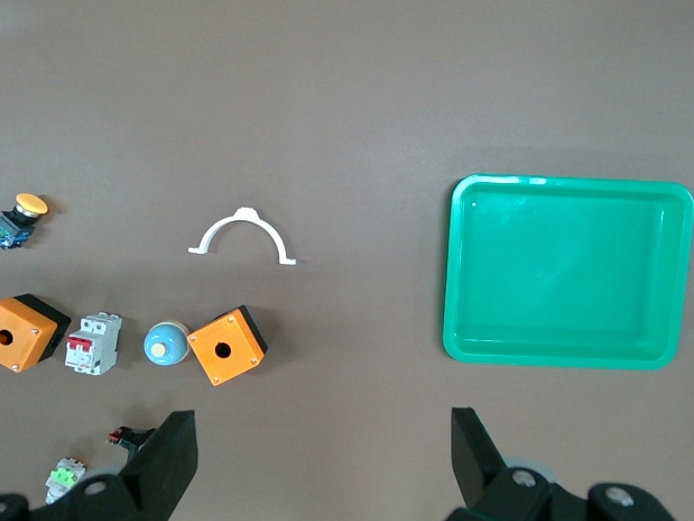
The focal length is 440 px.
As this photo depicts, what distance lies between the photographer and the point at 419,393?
644 millimetres

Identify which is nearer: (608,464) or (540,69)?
(540,69)

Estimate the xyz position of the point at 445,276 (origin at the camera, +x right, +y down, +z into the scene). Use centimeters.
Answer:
(14.2, 2.3, 62.3)

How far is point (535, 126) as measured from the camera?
0.596m

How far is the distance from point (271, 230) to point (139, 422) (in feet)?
1.185

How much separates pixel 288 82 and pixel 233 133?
4.08 inches

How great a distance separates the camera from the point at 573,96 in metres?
0.590

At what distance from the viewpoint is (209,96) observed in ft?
1.981

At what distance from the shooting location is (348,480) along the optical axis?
662 millimetres

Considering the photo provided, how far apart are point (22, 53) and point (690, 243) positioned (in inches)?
37.55

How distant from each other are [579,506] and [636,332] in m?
0.642

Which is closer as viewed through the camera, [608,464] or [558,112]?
[558,112]

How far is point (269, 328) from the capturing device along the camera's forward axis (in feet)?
2.096

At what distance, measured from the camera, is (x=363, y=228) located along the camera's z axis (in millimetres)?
619

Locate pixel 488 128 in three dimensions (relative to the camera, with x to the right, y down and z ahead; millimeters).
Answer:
(196, -183, 598)

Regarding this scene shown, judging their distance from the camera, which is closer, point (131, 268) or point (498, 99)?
point (498, 99)

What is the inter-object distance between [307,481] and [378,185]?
0.458 meters

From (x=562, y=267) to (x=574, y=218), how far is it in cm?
7.2

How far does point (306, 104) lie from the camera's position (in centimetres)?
60.1

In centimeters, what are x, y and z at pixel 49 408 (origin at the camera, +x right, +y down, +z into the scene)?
(-45.3, 22.5, 66.1)

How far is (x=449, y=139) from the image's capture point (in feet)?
1.974
